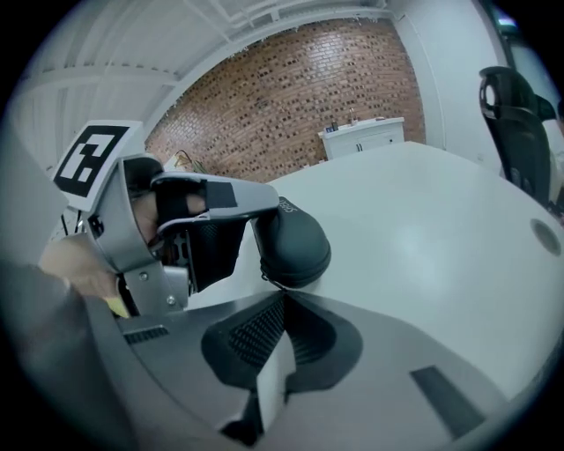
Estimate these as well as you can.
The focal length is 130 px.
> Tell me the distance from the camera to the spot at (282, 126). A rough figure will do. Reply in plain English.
The distance between the lens and the spot at (282, 126) is 1.6m.
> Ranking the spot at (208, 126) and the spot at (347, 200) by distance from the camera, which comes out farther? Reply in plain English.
Of the spot at (208, 126) and the spot at (347, 200), the one farther from the camera is the spot at (208, 126).
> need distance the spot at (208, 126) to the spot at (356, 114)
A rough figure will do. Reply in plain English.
The direct distance between the spot at (208, 126) and the spot at (356, 114) works out to 2.1m.
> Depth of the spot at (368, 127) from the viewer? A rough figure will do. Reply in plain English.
The distance from the camera to the spot at (368, 127) is 1.1m.
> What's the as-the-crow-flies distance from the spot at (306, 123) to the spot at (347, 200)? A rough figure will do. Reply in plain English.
The estimated distance from the spot at (347, 200) to the spot at (306, 123) is 1.9m.
